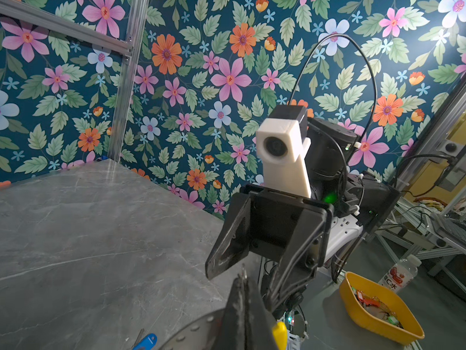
| object length the bottle @ [400, 275] | 0.151 metres |
| estimated depth of the bottle @ [400, 275] | 0.747 metres |
| range to the yellow bin @ [406, 336] | 0.593 metres |
